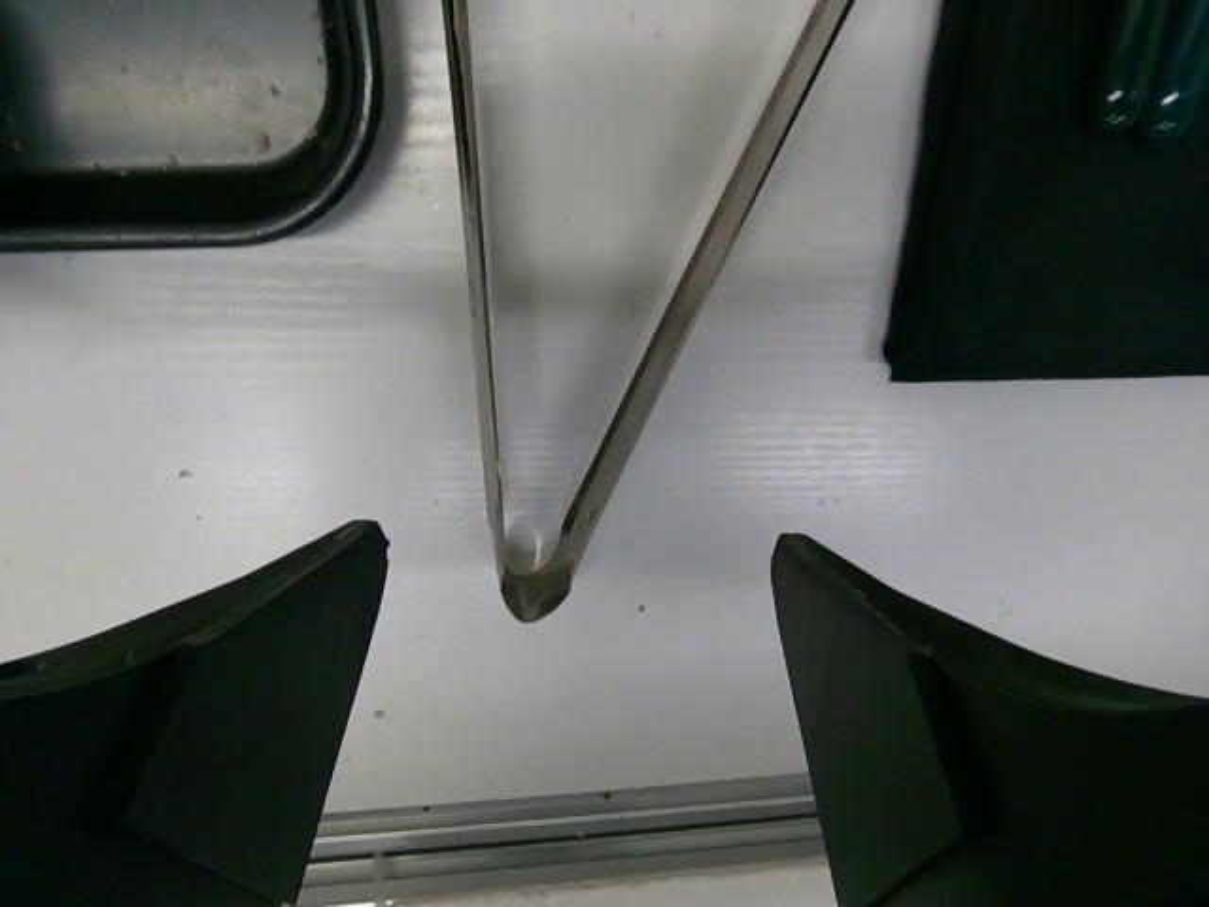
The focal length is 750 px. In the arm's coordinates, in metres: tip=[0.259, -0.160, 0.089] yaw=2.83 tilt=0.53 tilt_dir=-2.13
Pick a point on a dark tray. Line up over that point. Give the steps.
Dark tray: at (165, 121)
Spot straight below the gripper: (549, 424)
Error right in the picture ~ -0.091 m
Error up in the picture ~ 0.081 m
Picture right, in the arm's axes = (cos(yaw), sin(yaw)) = (cos(2.83), sin(2.83)) = (-0.952, 0.307)
Picture up, in the arm's axes = (-sin(yaw), cos(yaw)) = (-0.307, -0.952)
Move = error right * picture right + error up * picture up = -0.091 * (-0.952, 0.307) + 0.081 * (-0.307, -0.952) = (0.062, -0.105) m
Target = tip + move = (0.259, -0.160) + (0.062, -0.105) = (0.321, -0.265) m
Length of the move = sqrt(0.062**2 + (-0.105)**2) = 0.122 m
Lined up before moving (within 0.02 m)? 0.122 >= 0.02, so no
